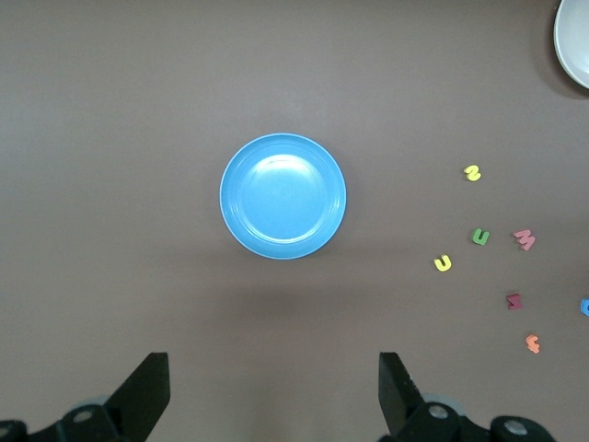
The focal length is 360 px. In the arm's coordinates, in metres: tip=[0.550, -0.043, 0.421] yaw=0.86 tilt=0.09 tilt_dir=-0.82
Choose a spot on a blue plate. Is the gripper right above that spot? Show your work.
Blue plate: at (282, 186)
Where the gripper would land: (293, 216)
Error right in the picture ≈ -0.016 m
Error up in the picture ≈ 0.049 m
Picture right, in the arm's axes = (cos(yaw), sin(yaw)) = (cos(0.86), sin(0.86)) = (0.652, 0.758)
Picture up, in the arm's axes = (-sin(yaw), cos(yaw)) = (-0.758, 0.652)
Move = error right × picture right + error up × picture up = -0.016 × (0.652, 0.758) + 0.049 × (-0.758, 0.652) = (-0.048, 0.020) m
Goal = tip + move = (0.550, -0.043) + (-0.048, 0.020) = (0.502, -0.023) m
Length of the move = √((-0.048)² + 0.020²) = 0.052 m
Lined up (within 0.02 m)? 0.052 ≥ 0.02, so no
